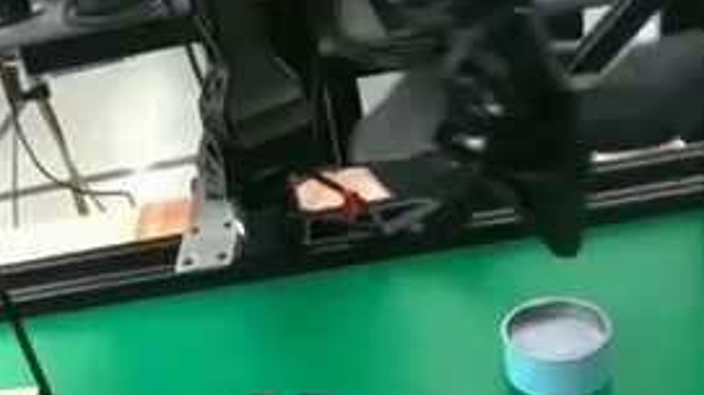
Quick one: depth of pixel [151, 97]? Roughly 369.2 centimetres from the viewpoint.
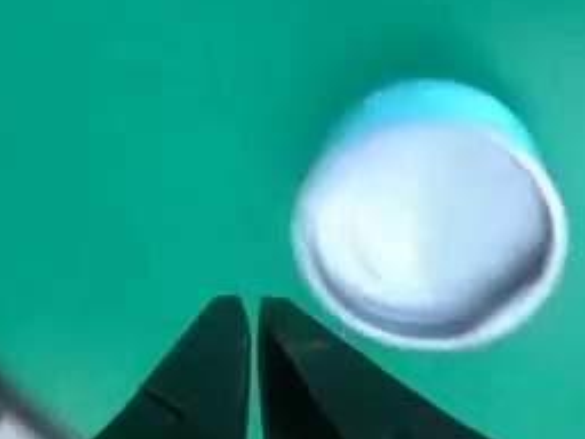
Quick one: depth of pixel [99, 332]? Roughly 27.3 centimetres from the viewpoint.
